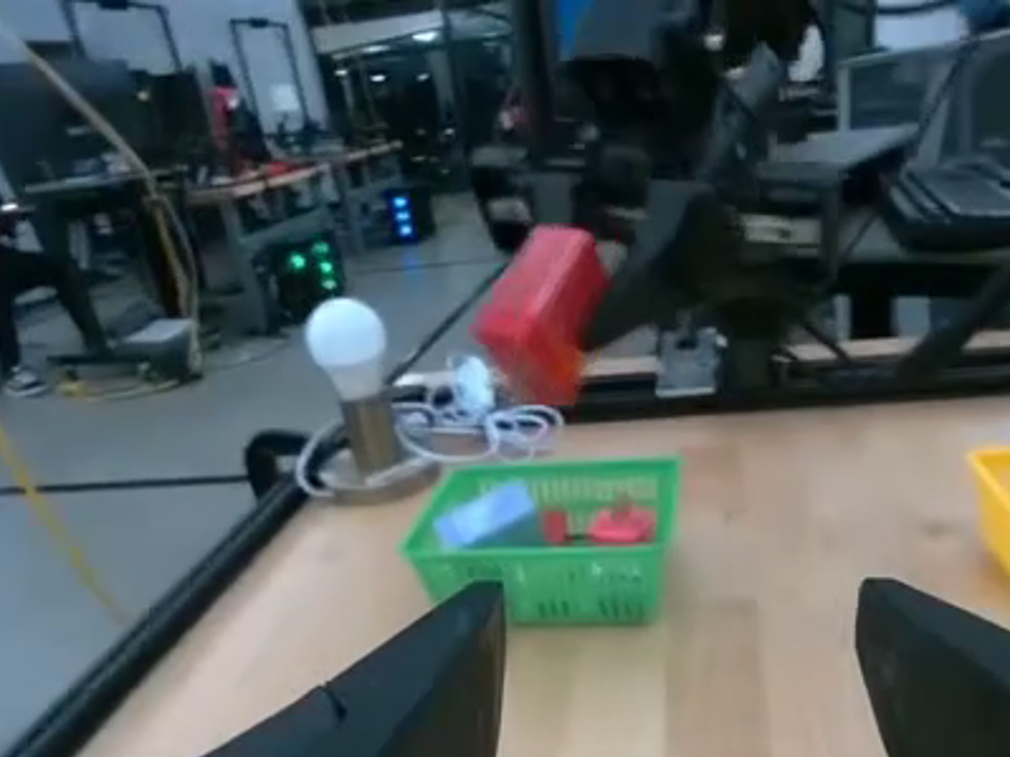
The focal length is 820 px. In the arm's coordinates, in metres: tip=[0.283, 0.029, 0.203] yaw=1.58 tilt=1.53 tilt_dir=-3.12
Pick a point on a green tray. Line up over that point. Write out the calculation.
Green tray: at (542, 581)
Where the gripper would land: below the picture
Offset right in the picture ≈ -0.064 m
Offset up in the picture ≈ 0.299 m
Picture right, in the arm's axes = (cos(yaw), sin(yaw)) = (cos(1.58), sin(1.58)) = (-0.009, 1.000)
Picture up, in the arm's axes = (-sin(yaw), cos(yaw)) = (-1.000, -0.009)
Move = offset right × picture right + offset up × picture up = -0.064 × (-0.009, 1.000) + 0.299 × (-1.000, -0.009) = (-0.298, -0.067) m
Target = tip + move = (0.283, 0.029) + (-0.298, -0.067) = (-0.015, -0.038) m
Length of the move = √((-0.298)² + (-0.067)²) = 0.305 m
Lined up before moving (within 0.02 m)? 0.305 ≥ 0.02, so no
